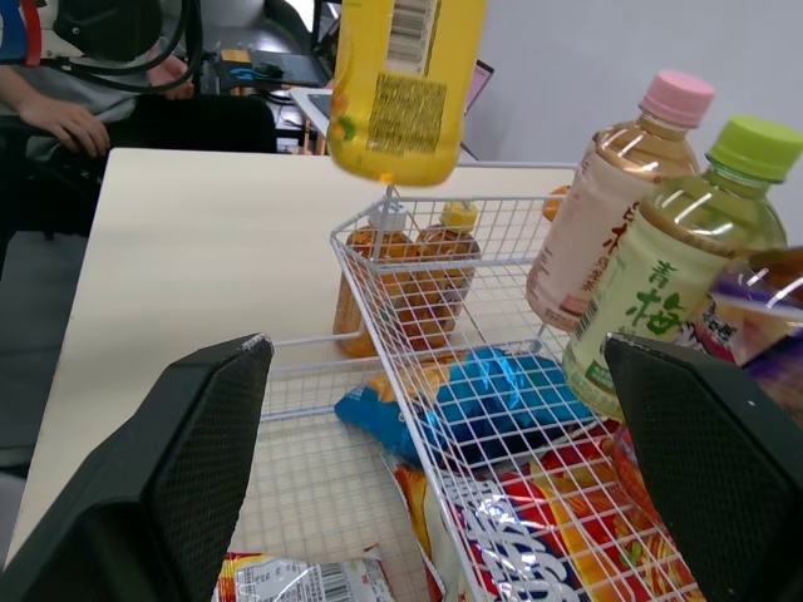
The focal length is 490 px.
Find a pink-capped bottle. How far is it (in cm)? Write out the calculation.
Location: (631, 156)
Endpoints: (529, 302), (701, 80)
Size in the image = √((701 − 529)² + (302 − 80)²) = 281 px
Real size ≈ 15.0 cm
Depth = focal length × real size ÷ size in the image = 490 × 15.0 ÷ 281 = 26.2 cm
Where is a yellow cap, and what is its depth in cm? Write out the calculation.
Location: (458, 216)
Endpoints: (442, 214), (476, 218)
Size in the image = √((476 − 442)² + (218 − 214)²) = 34 px
Real size ≈ 2.8 cm
Depth = focal length × real size ÷ size in the image = 490 × 2.8 ÷ 34 = 40.4 cm
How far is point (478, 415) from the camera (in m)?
0.33
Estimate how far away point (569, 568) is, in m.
0.25
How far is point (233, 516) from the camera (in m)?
0.08
